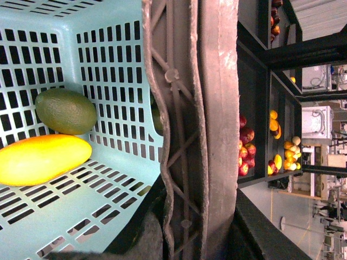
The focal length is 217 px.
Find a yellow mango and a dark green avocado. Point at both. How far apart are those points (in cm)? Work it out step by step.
Yellow mango: pixel (41, 158), depth ≈ 25.1 cm
Dark green avocado: pixel (66, 111), depth ≈ 27.1 cm
Gap in the image plane ≈ 6.0 cm
Depth gap = 27.1 − 25.1 = 2.0 cm
Straight-line distance = √(gap in the image plane² + depth gap²) = √(6.0² + 2.0²) = 6.3 cm
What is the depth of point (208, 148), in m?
0.070
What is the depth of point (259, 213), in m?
0.069
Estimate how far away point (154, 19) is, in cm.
6.4
